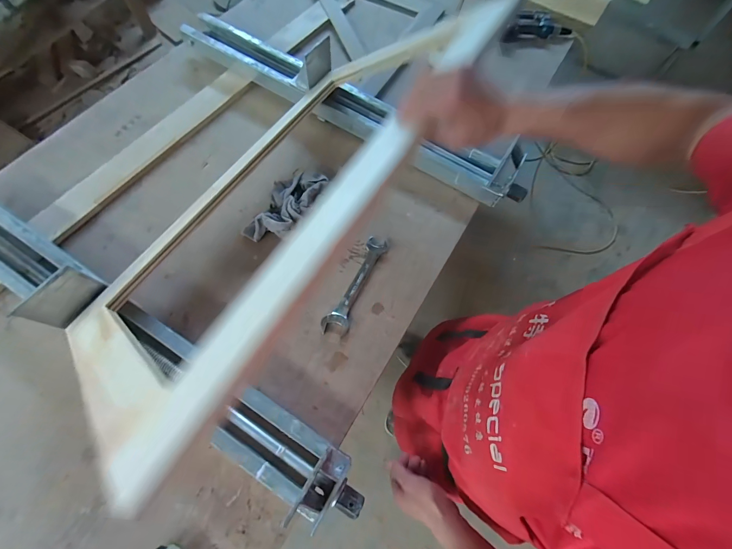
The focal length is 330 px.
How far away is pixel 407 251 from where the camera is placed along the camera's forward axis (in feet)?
2.441

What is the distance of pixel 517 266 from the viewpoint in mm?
1675

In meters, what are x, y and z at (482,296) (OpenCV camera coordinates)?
(0.610, 0.116, 1.704)

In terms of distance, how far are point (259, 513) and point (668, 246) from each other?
2.157ft

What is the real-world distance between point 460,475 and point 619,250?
1.720 m

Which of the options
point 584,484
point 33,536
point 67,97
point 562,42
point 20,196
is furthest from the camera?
point 67,97

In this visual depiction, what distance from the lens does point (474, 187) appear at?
781 millimetres

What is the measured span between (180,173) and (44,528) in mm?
713

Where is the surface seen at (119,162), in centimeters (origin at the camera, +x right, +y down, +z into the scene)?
(-59.2, -26.9, 78.9)

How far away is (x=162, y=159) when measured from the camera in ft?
2.668

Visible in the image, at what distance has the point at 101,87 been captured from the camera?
206.3 centimetres

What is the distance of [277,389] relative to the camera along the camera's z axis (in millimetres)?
605

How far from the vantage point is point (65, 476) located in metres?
0.558

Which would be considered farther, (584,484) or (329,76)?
(329,76)

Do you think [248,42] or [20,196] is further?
[248,42]

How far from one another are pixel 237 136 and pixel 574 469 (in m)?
0.921

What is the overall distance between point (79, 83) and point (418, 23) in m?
2.119

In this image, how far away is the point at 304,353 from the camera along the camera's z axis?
25.12 inches

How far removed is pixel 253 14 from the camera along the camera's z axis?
3.848 ft

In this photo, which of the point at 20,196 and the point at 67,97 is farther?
the point at 67,97

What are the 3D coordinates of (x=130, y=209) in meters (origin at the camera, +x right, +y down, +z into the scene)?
(-0.547, -0.151, 0.763)

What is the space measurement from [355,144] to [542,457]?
0.799 m

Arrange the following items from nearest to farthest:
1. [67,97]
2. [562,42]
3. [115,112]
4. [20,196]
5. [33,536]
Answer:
[33,536] → [20,196] → [115,112] → [562,42] → [67,97]
